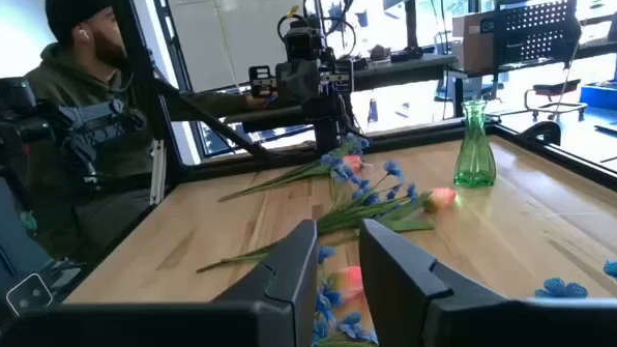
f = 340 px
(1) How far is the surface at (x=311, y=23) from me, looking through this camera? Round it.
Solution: Roughly 0.62 metres from the viewpoint.
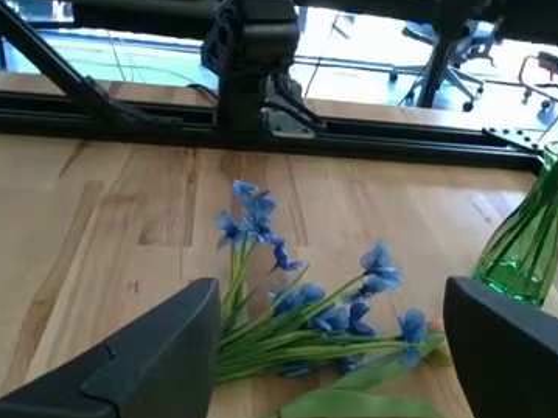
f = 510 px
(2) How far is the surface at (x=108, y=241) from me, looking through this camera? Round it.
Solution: Roughly 0.41 metres from the viewpoint.
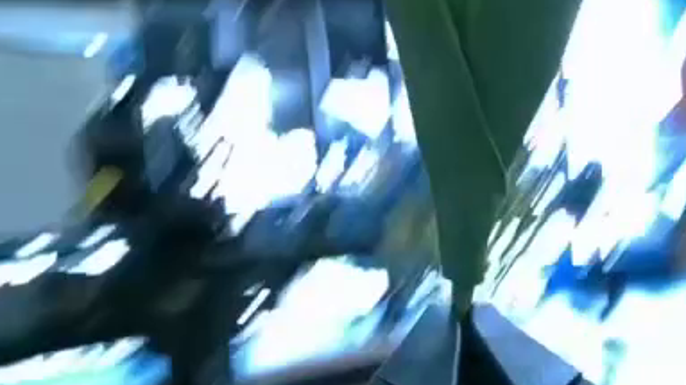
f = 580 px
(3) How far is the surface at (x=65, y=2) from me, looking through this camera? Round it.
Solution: Roughly 2.91 metres from the viewpoint.
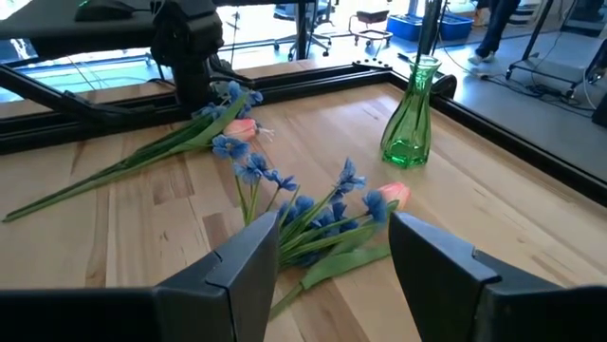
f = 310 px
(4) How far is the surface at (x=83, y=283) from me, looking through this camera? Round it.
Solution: Roughly 0.26 metres from the viewpoint.
